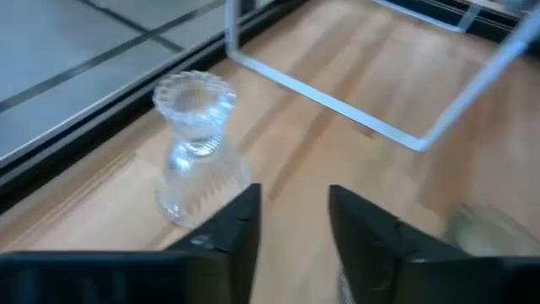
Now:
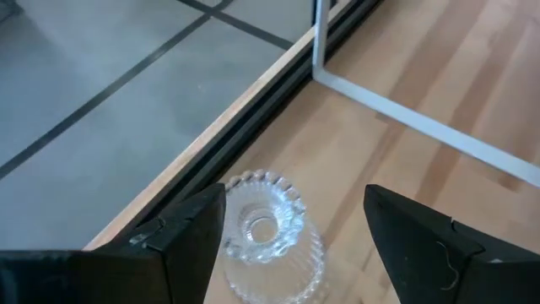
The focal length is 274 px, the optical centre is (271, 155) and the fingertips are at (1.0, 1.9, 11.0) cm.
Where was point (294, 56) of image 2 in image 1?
[209, 38]
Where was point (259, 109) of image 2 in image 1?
[175, 70]
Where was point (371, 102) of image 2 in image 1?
[274, 77]
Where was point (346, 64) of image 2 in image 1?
[256, 50]
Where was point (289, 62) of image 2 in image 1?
[205, 42]
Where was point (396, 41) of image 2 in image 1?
[297, 41]
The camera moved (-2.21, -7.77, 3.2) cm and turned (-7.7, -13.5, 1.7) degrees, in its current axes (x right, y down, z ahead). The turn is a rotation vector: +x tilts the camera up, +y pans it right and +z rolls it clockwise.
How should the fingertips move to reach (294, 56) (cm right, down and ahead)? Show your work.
Same point in image 1: (209, 38)
Lens distortion: small
Without the rotation = (209, 38) rotated by (7.7, 13.5, -1.7) degrees = (269, -4)
Shift in y = -4 - 56 = -60 px
Pixels from centre = -4 - 155 = -159 px
Depth = (focal length * move down - pixels from centre * move ahead) / shift = (274 * (-7.77) - (-159) * 3.2) / (-60) = (-2128.98 - (-508.8)) / (-60) = -1620.18 / (-60) = 27.0 cm
Right of the camera = (x - centre x) * depth / focal length = (294 - 271) * 27.0 / 274 = 2.3 cm
Down from the camera = (y - centre y) * depth / focal length = (56 - 155) * 27.0 / 274 = -9.8 cm
Offset = (right, down, depth) - fingertips = (2.3, -9.8, 27.0) - (1.0, 1.9, 11.0) = (1.3, -11.7, 16.0) cm
Between the fingers? no
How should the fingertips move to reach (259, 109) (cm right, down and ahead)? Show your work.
Same point in image 1: (175, 70)
Lens distortion: small
Without the rotation = (175, 70) rotated by (7.7, 13.5, -1.7) degrees = (237, 35)
Shift in y = 35 - 109 = -74 px
Pixels from centre = 35 - 155 = -120 px
Depth = (focal length * move down - pixels from centre * move ahead) / shift = (274 * (-7.77) - (-120) * 3.2) / (-74) = (-2128.98 - (-384)) / (-74) = -1744.98 / (-74) = 23.6 cm
Right of the camera = (x - centre x) * depth / focal length = (259 - 271) * 23.6 / 274 = -1.0 cm
Down from the camera = (y - centre y) * depth / focal length = (109 - 155) * 23.6 / 274 = -4.0 cm
Offset = (right, down, depth) - fingertips = (-1.0, -4.0, 23.6) - (1.0, 1.9, 11.0) = (-2.0, -5.9, 12.6) cm
Between the fingers? no
